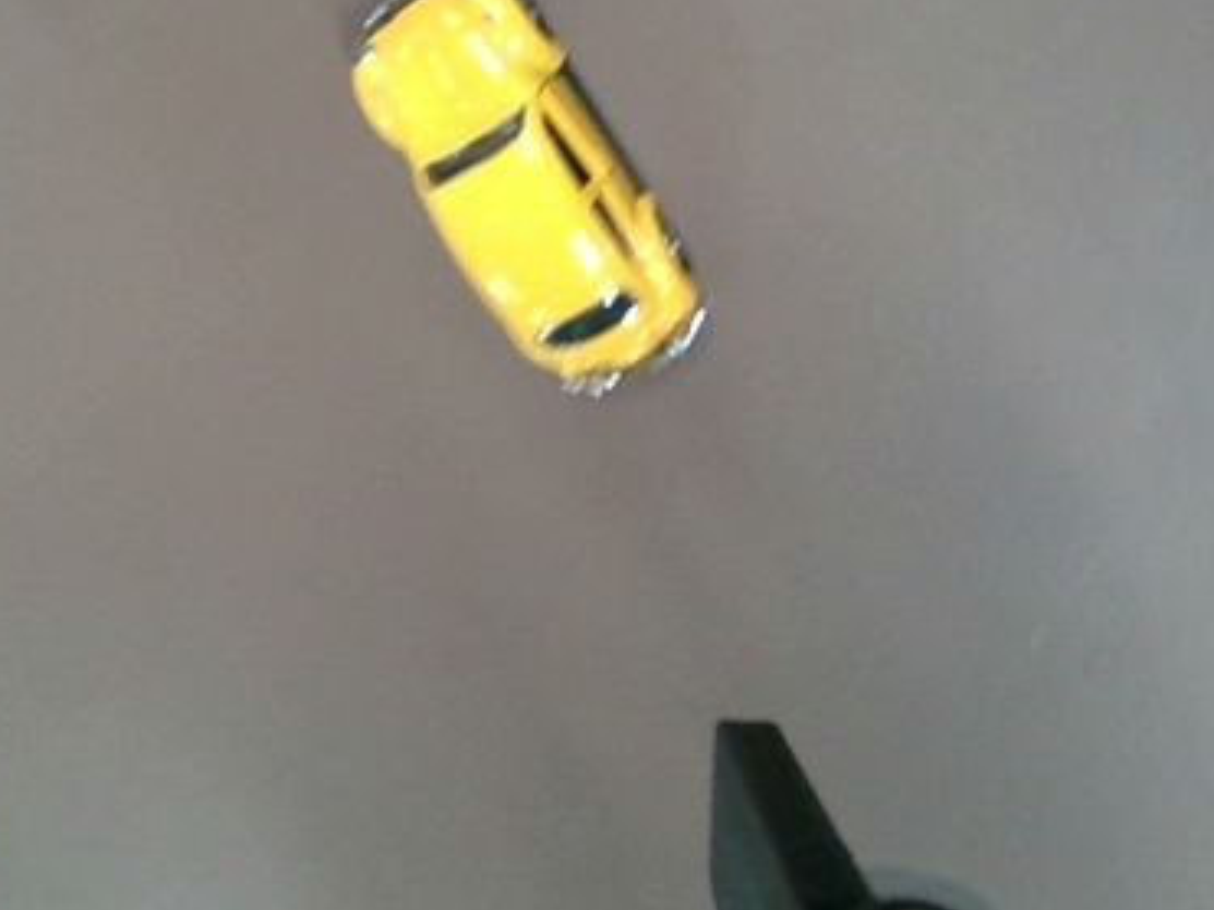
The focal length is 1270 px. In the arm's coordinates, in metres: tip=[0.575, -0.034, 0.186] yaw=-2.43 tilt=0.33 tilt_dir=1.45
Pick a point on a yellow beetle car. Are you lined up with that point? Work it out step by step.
Yellow beetle car: pixel (571, 250)
Where the gripper would land: (542, 329)
Error right in the picture ≈ 0.007 m
Error up in the picture ≈ 0.020 m
Picture right, in the arm's axes = (cos(yaw), sin(yaw)) = (cos(-2.43), sin(-2.43)) = (-0.757, -0.653)
Picture up, in the arm's axes = (-sin(yaw), cos(yaw)) = (0.653, -0.757)
Move = error right * picture right + error up * picture up = 0.007 * (-0.757, -0.653) + 0.020 * (0.653, -0.757) = (0.008, -0.020) m
Target = tip + move = (0.575, -0.034) + (0.008, -0.020) = (0.583, -0.054) m
Length of the move = sqrt(0.008^2 + (-0.020)^2) = 0.022 m
Lined up (within 0.02 m)? 0.022 >= 0.02, so no
